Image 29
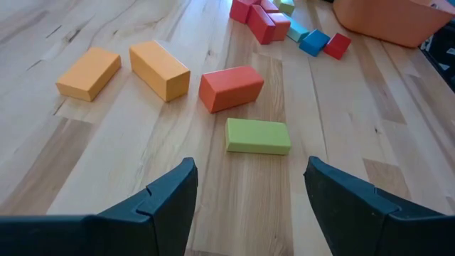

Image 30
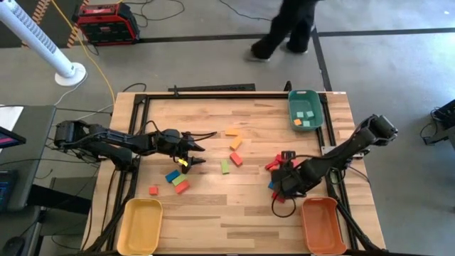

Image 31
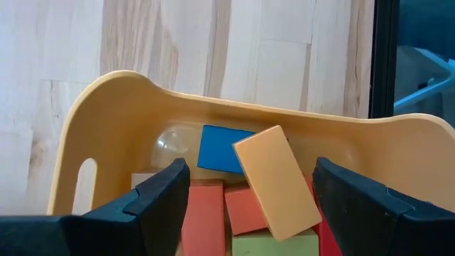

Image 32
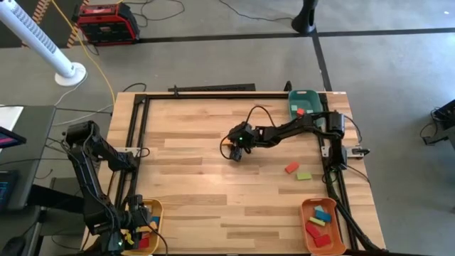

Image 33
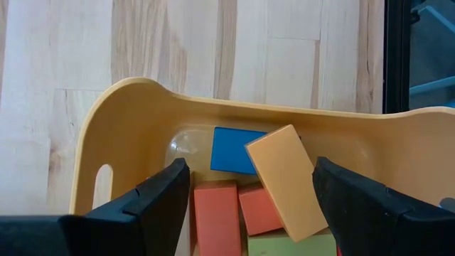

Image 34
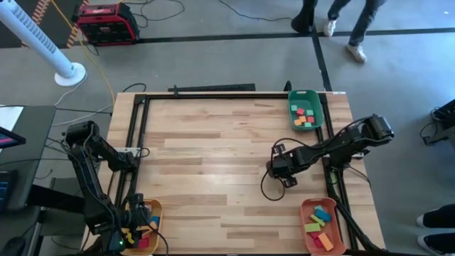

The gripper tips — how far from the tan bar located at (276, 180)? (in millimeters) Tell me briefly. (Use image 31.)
38 millimeters in a straight line.
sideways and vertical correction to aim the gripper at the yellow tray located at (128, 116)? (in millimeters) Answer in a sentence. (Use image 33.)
Correction is 71 millimeters left and 16 millimeters up.
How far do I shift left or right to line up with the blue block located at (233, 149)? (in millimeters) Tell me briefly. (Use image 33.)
Approximately 7 millimeters left.
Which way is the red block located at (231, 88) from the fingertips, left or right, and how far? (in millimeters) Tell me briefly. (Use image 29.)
9 millimeters left, more or less.
